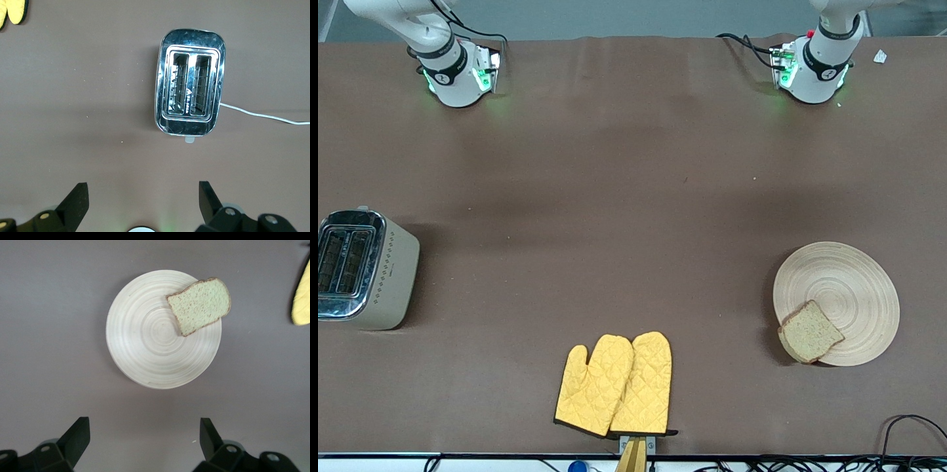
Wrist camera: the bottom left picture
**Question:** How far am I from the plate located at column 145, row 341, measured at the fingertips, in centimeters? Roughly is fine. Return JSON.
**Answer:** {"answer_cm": 36}

